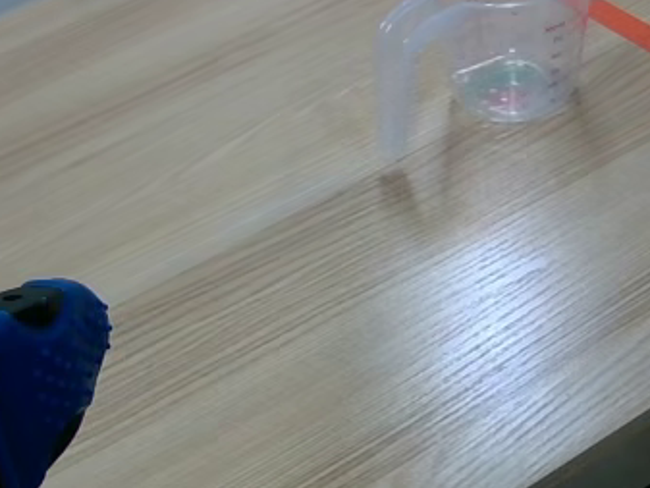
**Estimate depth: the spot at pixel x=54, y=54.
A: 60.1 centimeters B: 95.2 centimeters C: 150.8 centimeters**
A

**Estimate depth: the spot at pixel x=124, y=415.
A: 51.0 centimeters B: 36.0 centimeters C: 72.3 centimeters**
B

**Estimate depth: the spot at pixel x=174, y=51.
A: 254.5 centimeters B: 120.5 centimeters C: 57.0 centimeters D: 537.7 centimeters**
C

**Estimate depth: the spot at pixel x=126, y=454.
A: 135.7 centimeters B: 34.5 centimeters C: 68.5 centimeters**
B

